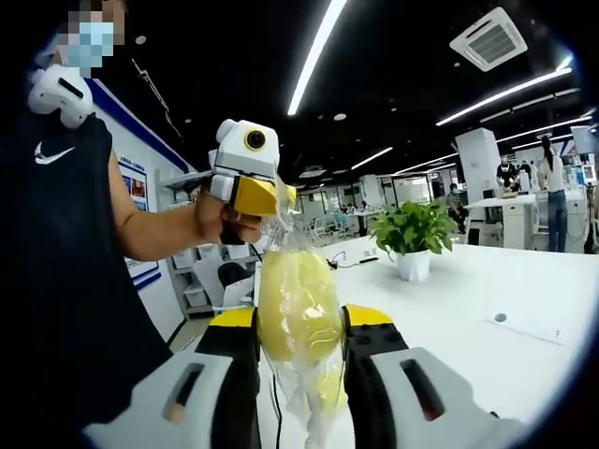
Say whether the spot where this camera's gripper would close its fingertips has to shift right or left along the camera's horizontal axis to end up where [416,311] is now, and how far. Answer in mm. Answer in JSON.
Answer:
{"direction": "right", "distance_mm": 344}

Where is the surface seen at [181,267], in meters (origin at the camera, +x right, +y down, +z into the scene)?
(-1.594, 0.618, 2.229)

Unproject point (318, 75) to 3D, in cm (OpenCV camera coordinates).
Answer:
(23.4, -193.2, 207.3)

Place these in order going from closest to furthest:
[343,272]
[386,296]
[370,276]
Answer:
[386,296] < [370,276] < [343,272]

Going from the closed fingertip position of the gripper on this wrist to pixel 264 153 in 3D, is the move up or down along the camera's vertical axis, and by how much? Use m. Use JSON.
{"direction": "up", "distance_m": 0.135}

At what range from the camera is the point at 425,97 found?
2.446m

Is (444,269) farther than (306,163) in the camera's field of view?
No

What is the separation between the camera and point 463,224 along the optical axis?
3.149 m

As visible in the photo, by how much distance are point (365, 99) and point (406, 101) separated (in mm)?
810

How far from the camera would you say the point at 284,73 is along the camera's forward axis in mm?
1950

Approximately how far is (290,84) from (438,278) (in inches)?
106.40

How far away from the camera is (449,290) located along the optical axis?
0.526 m

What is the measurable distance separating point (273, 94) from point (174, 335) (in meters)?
3.445

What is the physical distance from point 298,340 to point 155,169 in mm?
2924

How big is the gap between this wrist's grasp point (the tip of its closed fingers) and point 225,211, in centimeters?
16.9

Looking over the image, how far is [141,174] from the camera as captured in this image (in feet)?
5.714

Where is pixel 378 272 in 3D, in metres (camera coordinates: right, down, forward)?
(0.385, 0.253, 0.903)

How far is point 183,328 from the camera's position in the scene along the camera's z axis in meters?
1.942

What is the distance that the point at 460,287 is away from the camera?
516 mm

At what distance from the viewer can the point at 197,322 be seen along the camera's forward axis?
212.9 cm

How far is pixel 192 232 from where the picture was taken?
0.897ft

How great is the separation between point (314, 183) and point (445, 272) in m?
5.387

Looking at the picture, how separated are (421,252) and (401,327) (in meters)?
0.326

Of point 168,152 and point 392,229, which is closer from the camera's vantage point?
point 392,229

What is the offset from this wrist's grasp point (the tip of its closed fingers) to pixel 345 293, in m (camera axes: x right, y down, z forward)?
(0.173, 0.240, 0.633)

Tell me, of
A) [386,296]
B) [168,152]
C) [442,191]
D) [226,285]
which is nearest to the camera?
[386,296]

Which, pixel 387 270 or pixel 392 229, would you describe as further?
pixel 387 270
